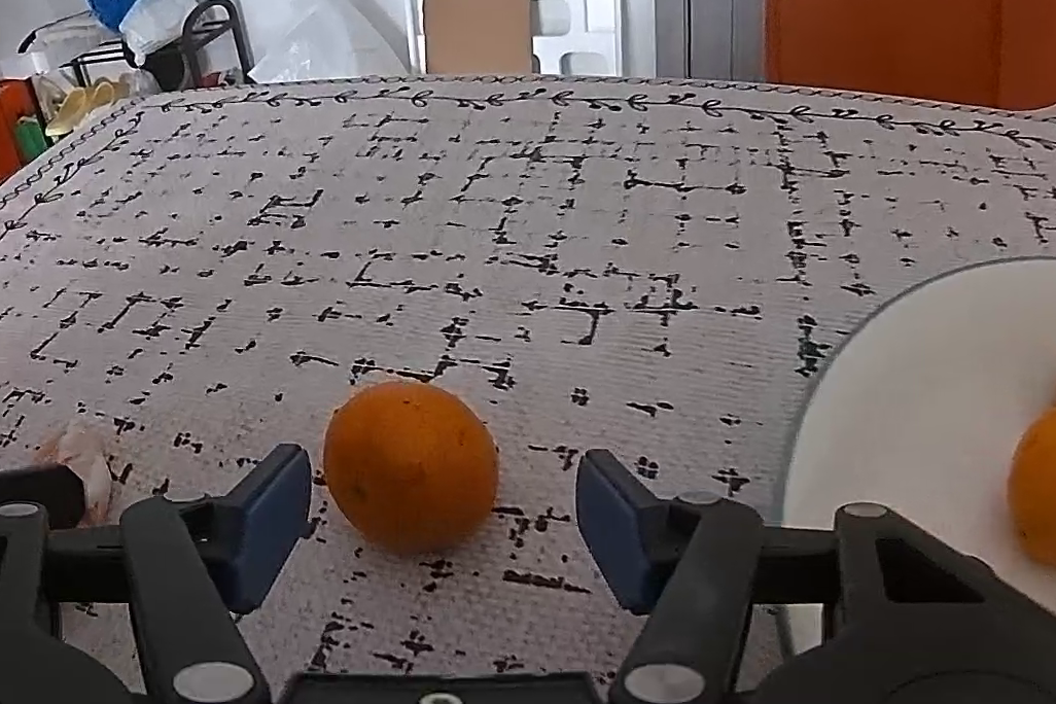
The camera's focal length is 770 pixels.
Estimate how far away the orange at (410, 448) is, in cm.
18.4
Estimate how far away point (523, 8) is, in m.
1.561
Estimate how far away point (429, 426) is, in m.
0.173
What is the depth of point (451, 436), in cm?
17.3
